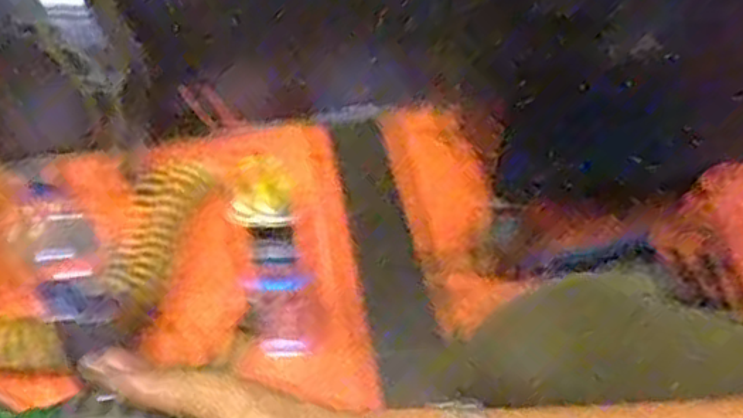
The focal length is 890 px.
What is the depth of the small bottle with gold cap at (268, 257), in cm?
89.2
